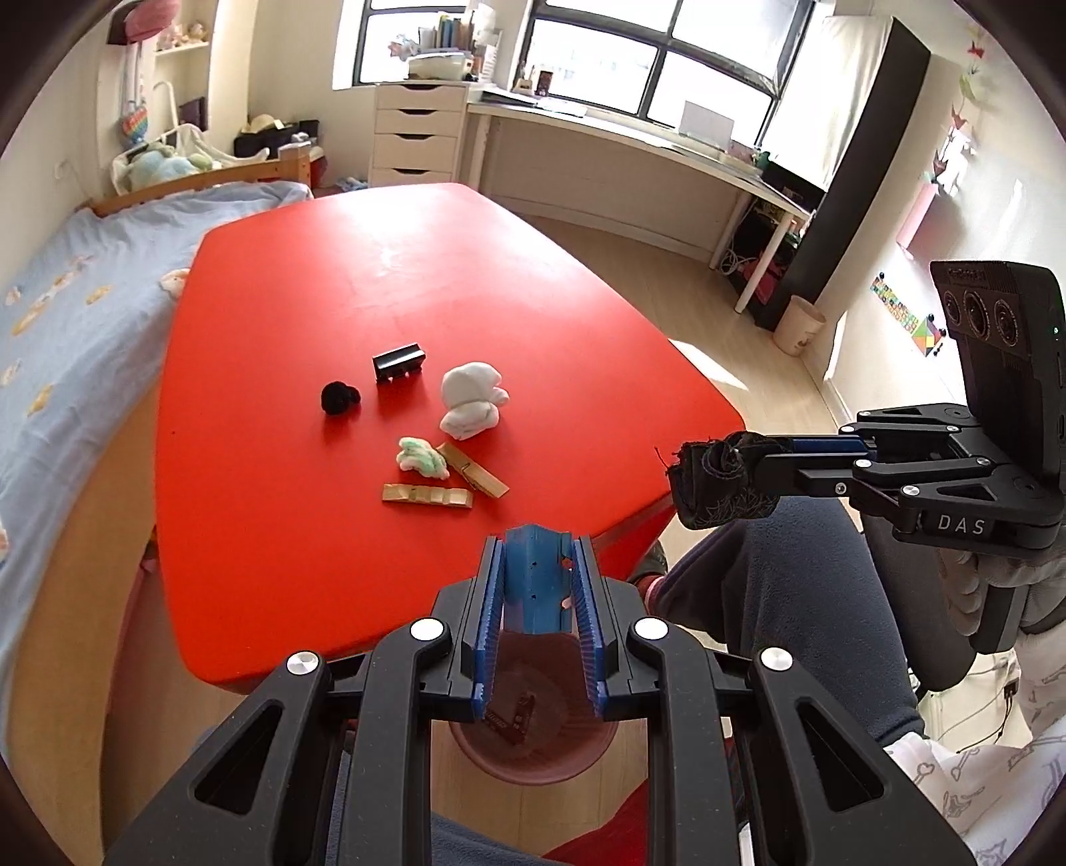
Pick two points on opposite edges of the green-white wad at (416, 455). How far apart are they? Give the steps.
Physical size ≈ 3.4 cm
Edges: (399, 451), (447, 465)
Size in pixels = √((447 − 399)² + (465 − 451)²) = 50 px
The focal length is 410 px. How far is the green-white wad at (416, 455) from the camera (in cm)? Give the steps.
Distance from the camera = focal length × physical size ÷ size in pixels = 410 × 3.4 ÷ 50 = 27.9 cm
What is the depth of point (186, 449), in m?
0.235
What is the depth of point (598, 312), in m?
0.449
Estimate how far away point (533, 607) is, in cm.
10.7
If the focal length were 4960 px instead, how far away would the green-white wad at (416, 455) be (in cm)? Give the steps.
Distance from the camera = focal length × physical size ÷ size in pixels = 4960 × 3.4 ÷ 50 = 337.3 cm
